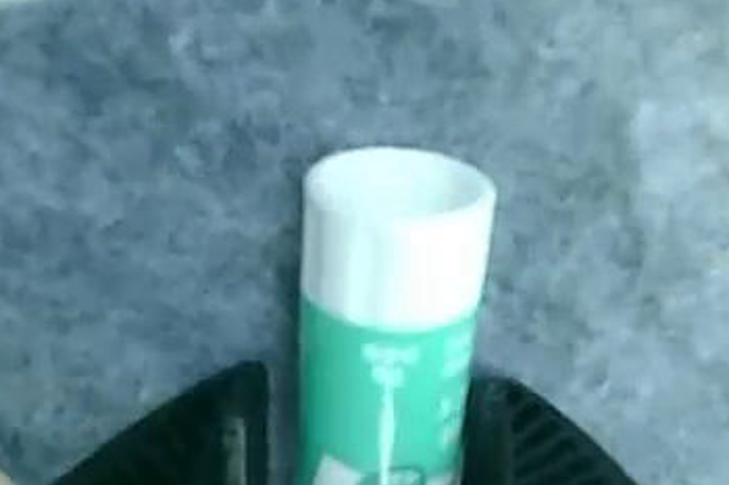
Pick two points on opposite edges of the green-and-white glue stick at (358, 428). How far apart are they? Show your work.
Actual size ≈ 1.9 cm
Endpoints: (300, 426), (461, 433)
Size in pixels = √((461 - 300)² + (433 - 426)²) = 161 px
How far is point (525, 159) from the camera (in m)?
0.10
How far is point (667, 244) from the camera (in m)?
0.11
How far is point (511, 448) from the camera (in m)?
0.11
